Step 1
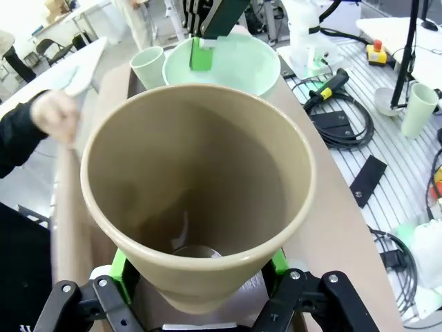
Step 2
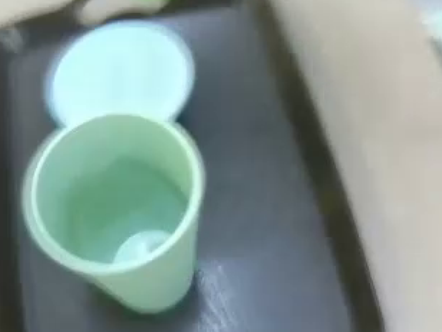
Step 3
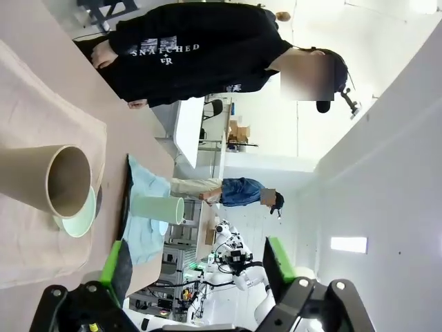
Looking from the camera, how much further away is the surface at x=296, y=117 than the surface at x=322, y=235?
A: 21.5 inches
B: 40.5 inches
B: 40.5 inches
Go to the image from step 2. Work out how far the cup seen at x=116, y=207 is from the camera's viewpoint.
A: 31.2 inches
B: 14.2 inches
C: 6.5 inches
B: 14.2 inches
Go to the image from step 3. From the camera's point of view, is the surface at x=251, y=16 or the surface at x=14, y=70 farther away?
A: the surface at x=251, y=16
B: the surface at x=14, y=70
A: the surface at x=251, y=16
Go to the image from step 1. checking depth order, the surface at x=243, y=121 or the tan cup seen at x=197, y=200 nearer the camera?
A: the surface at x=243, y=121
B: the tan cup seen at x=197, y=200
A: the surface at x=243, y=121
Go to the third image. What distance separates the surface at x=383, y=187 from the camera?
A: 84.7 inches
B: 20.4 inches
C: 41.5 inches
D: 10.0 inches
A: 84.7 inches
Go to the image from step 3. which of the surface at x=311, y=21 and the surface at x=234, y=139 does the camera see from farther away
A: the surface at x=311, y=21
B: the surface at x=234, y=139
B: the surface at x=234, y=139
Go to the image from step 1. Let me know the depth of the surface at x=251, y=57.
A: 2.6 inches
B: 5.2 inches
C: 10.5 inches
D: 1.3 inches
C: 10.5 inches
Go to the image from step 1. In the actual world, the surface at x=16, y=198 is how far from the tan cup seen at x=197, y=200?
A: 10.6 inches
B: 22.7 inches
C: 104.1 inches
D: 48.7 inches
C: 104.1 inches
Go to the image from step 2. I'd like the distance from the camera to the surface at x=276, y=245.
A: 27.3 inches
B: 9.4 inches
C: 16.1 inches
C: 16.1 inches
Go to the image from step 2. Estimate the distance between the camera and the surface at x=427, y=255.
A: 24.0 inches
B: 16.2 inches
B: 16.2 inches
